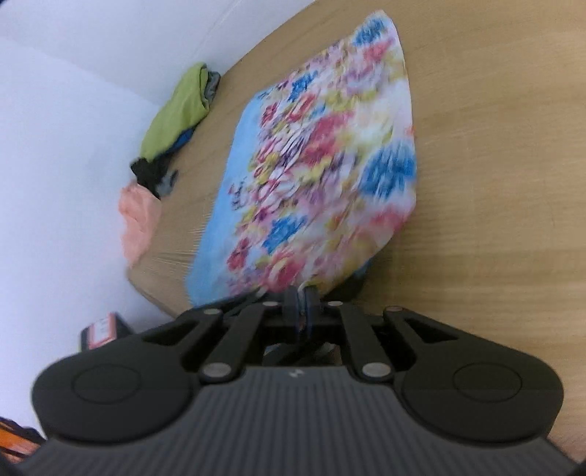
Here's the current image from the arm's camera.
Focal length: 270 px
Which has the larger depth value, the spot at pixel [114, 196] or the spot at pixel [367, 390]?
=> the spot at pixel [114, 196]
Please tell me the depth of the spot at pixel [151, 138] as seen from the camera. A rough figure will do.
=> about 0.85 meters
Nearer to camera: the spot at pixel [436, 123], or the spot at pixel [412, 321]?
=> the spot at pixel [412, 321]
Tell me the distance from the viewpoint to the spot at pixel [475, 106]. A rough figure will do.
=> about 0.16 meters
